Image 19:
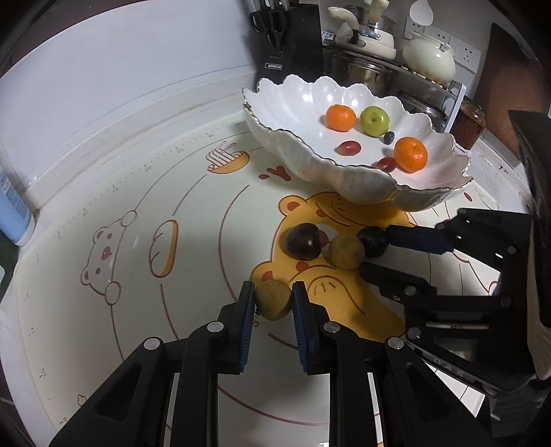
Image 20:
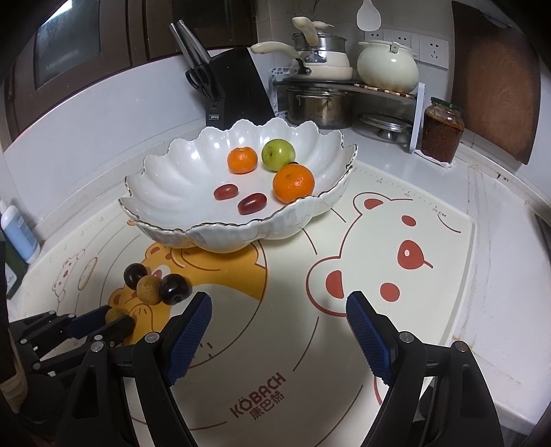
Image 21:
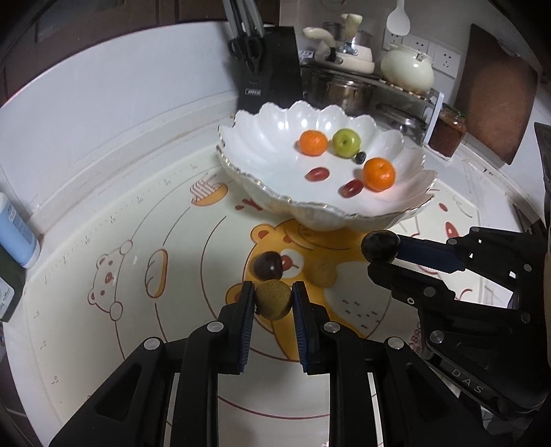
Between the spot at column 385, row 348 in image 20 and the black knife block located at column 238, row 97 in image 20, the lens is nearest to the spot at column 385, row 348 in image 20.
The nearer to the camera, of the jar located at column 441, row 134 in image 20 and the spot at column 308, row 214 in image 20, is the spot at column 308, row 214 in image 20.
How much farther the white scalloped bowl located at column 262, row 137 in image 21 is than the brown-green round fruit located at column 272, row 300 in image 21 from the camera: 20 cm.
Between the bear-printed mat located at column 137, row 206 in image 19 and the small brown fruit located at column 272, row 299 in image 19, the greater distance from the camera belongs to the bear-printed mat.
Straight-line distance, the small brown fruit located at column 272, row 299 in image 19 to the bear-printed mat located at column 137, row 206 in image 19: 17 cm.
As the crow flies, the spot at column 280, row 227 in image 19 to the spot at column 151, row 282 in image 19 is 11 cm.
